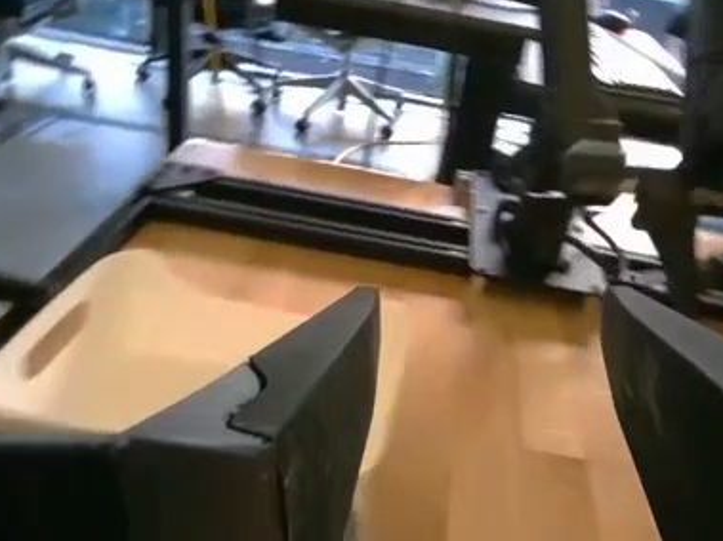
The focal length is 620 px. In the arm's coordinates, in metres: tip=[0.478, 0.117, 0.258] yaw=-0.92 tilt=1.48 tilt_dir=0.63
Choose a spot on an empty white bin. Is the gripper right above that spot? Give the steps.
Empty white bin: at (113, 334)
Where the gripper would land: below the picture
Error right in the picture ≈ -0.181 m
Error up in the picture ≈ 0.222 m
Picture right, in the arm's axes = (cos(yaw), sin(yaw)) = (cos(-0.92), sin(-0.92)) = (0.606, -0.796)
Picture up, in the arm's axes = (-sin(yaw), cos(yaw)) = (0.796, 0.606)
Move = error right × picture right + error up × picture up = -0.181 × (0.606, -0.796) + 0.222 × (0.796, 0.606) = (0.067, 0.279) m
Target = tip + move = (0.478, 0.117) + (0.067, 0.279) = (0.545, 0.396) m
Length of the move = √(0.067² + 0.279²) = 0.287 m
Lined up (within 0.02 m)? 0.287 ≥ 0.02, so no
